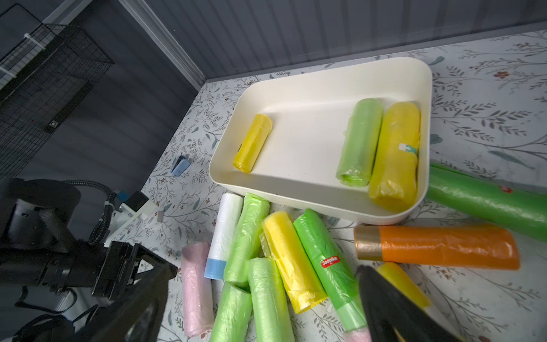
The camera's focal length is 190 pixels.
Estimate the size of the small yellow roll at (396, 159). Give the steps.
True size: about 16.2 cm
Endpoints: (390, 209), (403, 102)
Size in pixels = sqrt((403 - 390)^2 + (209 - 102)^2) = 108 px
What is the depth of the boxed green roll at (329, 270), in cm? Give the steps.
True size: about 4.2 cm
Endpoints: (318, 276), (346, 262)
Size in pixels = sqrt((346 - 318)^2 + (276 - 262)^2) = 31 px
Distance = focal length * true size / size in pixels = 190 * 4.2 / 31 = 25.7 cm
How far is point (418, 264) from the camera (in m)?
0.25
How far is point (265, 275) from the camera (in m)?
0.28
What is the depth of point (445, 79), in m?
0.34
